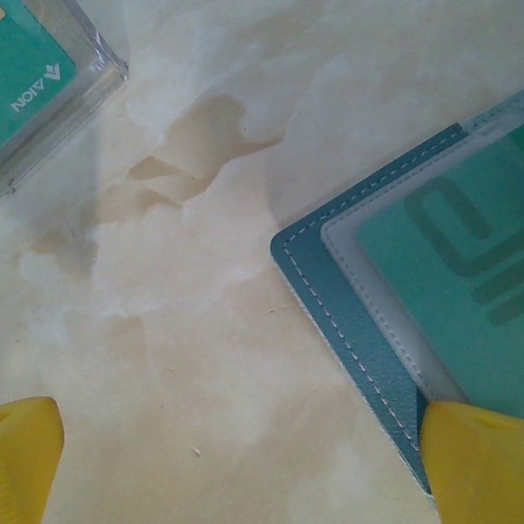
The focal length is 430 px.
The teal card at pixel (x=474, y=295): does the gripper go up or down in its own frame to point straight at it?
up
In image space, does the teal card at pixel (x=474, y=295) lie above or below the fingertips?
above
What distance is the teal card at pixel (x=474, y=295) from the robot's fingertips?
0.059 meters
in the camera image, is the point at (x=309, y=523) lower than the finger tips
yes
